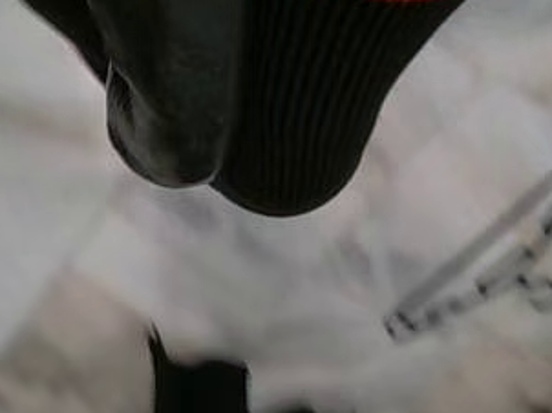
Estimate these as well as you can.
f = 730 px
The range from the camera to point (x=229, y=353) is 106 centimetres.
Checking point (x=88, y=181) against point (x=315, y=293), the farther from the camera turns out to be point (x=315, y=293).
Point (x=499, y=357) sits 112 centimetres from the camera.
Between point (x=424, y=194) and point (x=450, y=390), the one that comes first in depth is point (x=424, y=194).
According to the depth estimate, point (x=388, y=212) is 94 centimetres from the camera.
